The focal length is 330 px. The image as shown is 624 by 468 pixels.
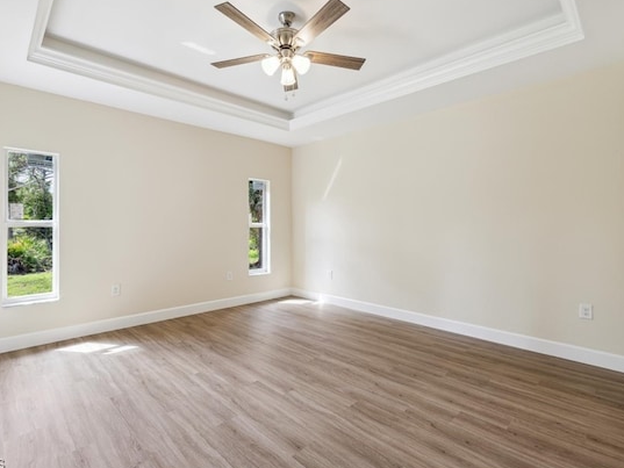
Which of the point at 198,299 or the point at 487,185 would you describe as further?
the point at 198,299

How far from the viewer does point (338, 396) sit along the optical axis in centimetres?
246

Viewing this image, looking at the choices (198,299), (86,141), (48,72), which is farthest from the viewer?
(198,299)

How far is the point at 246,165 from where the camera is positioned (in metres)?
5.18

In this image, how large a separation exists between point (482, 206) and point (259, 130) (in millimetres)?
3075

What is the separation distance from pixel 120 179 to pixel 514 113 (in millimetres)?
4431

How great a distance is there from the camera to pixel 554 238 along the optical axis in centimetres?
329

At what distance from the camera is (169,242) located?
4321 mm

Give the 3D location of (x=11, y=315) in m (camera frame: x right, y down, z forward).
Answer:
(-2.99, 0.81, 3.13)

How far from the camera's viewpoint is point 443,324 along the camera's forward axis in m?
4.03

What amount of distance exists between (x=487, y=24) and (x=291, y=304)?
4127 mm

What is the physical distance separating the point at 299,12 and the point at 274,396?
2.89 meters

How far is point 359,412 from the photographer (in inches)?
88.7

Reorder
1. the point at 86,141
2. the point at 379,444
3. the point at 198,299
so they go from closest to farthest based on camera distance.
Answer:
the point at 379,444
the point at 86,141
the point at 198,299

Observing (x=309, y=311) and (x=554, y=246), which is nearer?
(x=554, y=246)

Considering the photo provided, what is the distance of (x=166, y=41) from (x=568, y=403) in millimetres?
4217

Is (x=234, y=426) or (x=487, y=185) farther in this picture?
(x=487, y=185)

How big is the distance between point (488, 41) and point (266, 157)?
136 inches

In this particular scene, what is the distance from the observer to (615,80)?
296cm

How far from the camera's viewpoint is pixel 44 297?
11.1ft

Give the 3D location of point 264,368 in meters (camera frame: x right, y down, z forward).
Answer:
(-0.43, 1.19, 2.91)

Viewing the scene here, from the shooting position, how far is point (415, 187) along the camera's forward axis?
4.28 m

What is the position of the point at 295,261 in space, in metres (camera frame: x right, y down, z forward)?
(-0.30, 0.50, 5.86)
